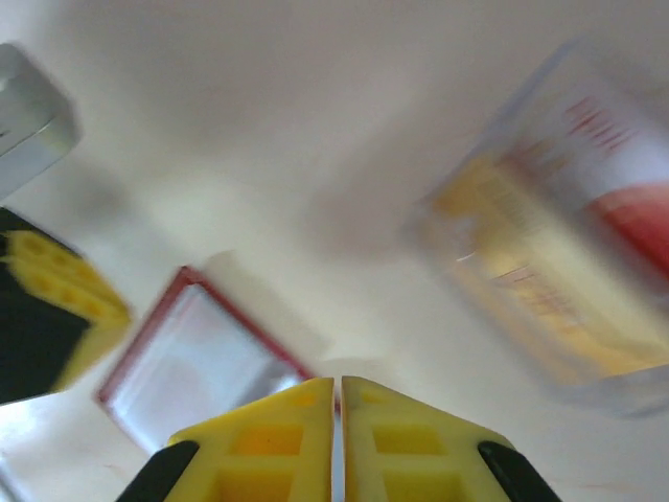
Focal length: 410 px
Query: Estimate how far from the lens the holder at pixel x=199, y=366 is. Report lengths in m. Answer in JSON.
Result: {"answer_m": 0.216}
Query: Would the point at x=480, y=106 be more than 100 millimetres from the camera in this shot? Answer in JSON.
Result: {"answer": true}
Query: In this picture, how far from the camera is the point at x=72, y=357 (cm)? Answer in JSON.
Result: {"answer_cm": 16.2}
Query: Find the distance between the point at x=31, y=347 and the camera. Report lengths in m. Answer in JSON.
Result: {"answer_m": 0.149}
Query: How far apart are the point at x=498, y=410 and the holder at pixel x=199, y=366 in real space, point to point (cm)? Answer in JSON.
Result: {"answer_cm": 14.9}
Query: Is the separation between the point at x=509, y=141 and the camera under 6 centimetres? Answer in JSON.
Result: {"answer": false}
